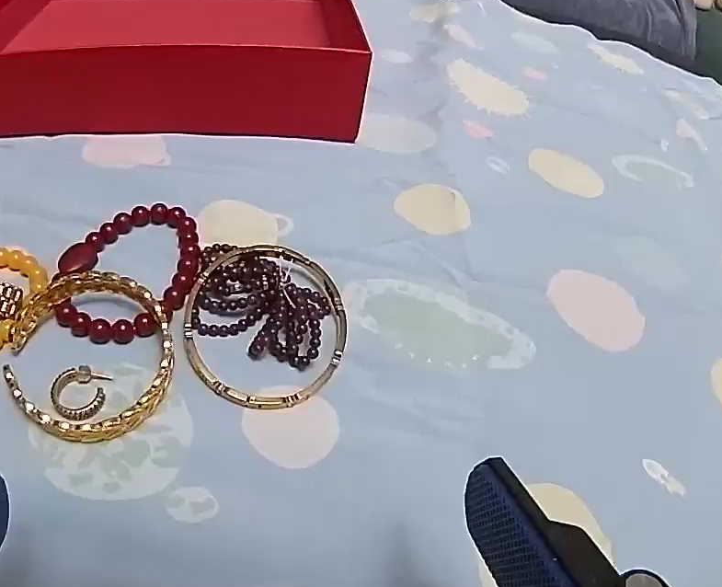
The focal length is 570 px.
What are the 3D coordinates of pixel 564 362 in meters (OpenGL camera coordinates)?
(0.079, -0.025, -0.208)

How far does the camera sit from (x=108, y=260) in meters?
0.203

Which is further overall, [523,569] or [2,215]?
[2,215]

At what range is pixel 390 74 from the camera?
358mm

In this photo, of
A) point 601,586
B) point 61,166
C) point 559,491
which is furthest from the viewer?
point 61,166

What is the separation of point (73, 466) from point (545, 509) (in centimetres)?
14.5

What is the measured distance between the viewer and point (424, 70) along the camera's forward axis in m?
0.370

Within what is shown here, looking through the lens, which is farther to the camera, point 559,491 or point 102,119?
point 102,119

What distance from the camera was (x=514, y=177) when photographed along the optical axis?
0.963 feet

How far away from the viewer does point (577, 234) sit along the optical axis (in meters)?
0.269

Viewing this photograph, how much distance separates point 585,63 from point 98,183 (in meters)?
0.427

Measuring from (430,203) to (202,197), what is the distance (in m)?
0.103

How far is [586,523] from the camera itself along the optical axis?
6.40 inches

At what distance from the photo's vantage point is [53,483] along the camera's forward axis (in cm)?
13.9

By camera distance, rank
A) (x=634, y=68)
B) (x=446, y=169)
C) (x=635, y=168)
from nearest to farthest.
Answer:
(x=446, y=169), (x=635, y=168), (x=634, y=68)

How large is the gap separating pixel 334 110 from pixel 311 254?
90mm

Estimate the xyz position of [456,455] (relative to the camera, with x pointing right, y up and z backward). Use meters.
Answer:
(0.031, -0.050, -0.173)

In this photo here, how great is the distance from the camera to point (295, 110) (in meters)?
0.269

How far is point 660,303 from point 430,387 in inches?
5.34

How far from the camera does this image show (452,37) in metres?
0.412

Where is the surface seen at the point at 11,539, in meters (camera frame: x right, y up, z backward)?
(-0.093, -0.069, -0.124)

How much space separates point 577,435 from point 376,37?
333 mm

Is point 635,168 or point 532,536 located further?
point 635,168
